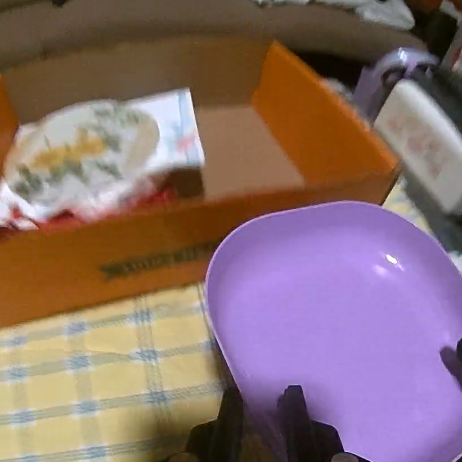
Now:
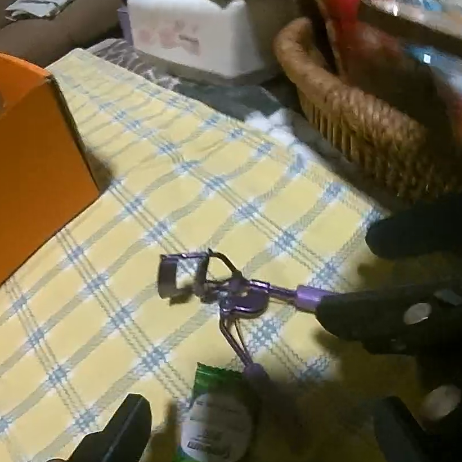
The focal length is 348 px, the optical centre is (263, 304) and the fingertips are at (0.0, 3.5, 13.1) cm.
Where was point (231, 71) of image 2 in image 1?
[450, 208]
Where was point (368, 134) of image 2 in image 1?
out of view
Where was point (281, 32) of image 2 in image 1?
out of view
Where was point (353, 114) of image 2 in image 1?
out of view
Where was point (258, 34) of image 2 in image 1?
out of view
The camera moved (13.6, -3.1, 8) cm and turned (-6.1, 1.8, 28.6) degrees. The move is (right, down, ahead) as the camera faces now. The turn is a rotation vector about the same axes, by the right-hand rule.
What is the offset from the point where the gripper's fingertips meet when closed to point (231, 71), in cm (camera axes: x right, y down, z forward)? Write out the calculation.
In image 1: (450, 208)
Lens distortion: too large to triangulate
Depth ≈ 23.8 cm
Right of the camera ≈ -2.7 cm
Down from the camera ≈ -19.1 cm
From the fingertips = (right, down, depth) − fingertips = (-2.7, -19.1, 23.8) − (0.0, 3.5, 13.1) = (-2.7, -22.6, 10.7) cm
If I closed now, would that point be between the fingertips? no
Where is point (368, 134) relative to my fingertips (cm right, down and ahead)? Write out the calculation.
In image 1: out of view, so can't triangulate
Depth ≈ 13.8 cm
Right of the camera ≈ 4.7 cm
Down from the camera ≈ -7.7 cm
From the fingertips = (right, down, depth) − fingertips = (4.7, -7.7, 13.8) − (0.0, 3.5, 13.1) = (4.7, -11.2, 0.7) cm
If I closed now, would that point be between the fingertips? no
